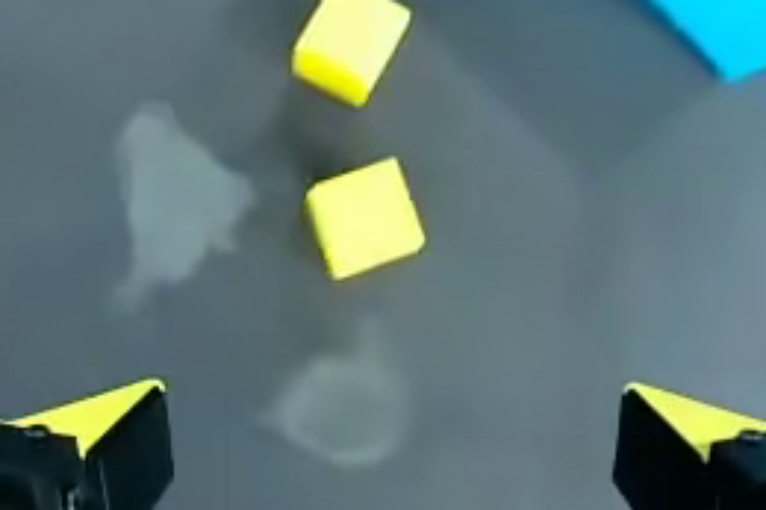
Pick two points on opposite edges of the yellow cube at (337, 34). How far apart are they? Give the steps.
Real size ≈ 3.0 cm
Opposite edges: (311, 20), (386, 61)
Size in pixels = √((386 − 311)² + (61 − 20)²) = 85 px
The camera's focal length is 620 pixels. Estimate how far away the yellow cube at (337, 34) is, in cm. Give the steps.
Distance = focal length × real size ÷ size in pixels = 620 × 3.0 ÷ 85 = 21.9 cm
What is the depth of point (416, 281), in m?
0.232
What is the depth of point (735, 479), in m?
0.064
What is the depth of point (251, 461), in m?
0.210
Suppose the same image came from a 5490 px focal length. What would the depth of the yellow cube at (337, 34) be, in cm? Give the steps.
Distance = focal length × real size ÷ size in pixels = 5490 × 3.0 ÷ 85 = 193.8 cm
